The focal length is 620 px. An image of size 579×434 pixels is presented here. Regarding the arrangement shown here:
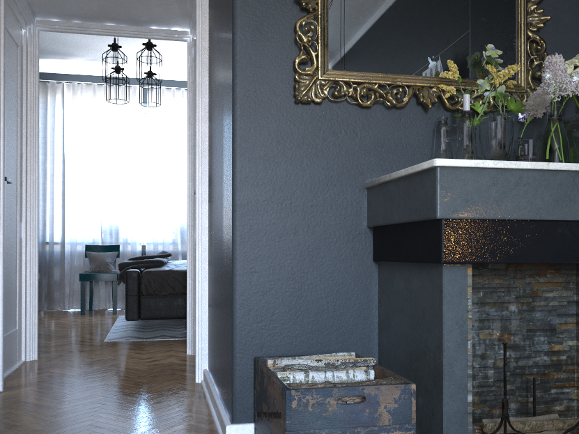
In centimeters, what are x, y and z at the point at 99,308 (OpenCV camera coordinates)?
(-234, 113, 755)

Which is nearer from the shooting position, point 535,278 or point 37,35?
point 535,278

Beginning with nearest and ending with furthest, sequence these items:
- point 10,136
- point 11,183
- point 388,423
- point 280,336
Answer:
point 388,423 → point 280,336 → point 11,183 → point 10,136

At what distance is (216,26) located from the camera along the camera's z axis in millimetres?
2943

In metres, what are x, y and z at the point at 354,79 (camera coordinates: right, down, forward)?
(0.25, -0.51, 2.34)

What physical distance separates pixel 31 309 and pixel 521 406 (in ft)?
10.0

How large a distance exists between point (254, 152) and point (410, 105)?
65cm

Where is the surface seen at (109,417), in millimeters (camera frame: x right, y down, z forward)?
(-764, 853, 2592)

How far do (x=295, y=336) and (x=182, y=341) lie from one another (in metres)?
2.75

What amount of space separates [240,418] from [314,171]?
949 millimetres

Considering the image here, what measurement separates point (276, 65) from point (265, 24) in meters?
0.15

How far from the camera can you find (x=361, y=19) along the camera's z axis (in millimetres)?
2380

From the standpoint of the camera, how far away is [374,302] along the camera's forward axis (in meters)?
2.35

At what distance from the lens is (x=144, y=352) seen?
4.32 metres

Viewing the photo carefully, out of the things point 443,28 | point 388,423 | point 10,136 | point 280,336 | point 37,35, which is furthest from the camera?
point 37,35

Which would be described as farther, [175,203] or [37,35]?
[175,203]

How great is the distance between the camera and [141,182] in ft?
25.5

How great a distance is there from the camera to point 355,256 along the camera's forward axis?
2.34m

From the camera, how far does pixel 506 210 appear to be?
5.97ft

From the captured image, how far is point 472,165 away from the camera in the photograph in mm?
1791

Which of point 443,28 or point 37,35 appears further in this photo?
point 37,35

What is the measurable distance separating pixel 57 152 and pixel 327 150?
6.06m

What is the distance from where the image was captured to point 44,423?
2497 mm
